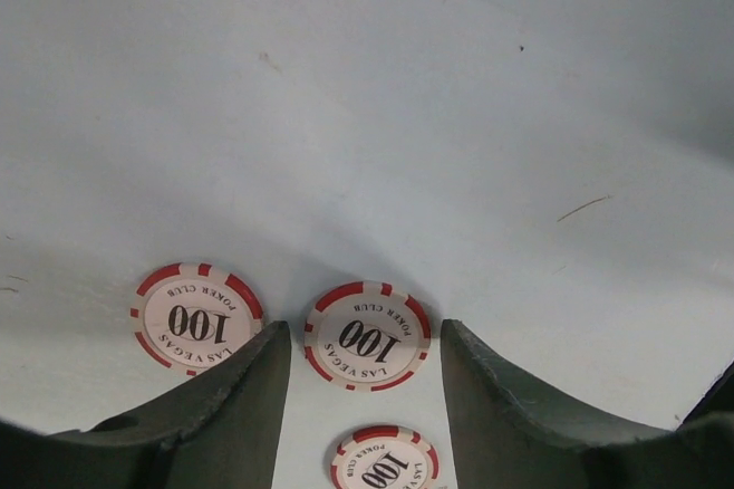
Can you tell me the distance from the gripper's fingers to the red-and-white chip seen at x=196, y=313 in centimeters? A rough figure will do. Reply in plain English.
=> 5 cm.
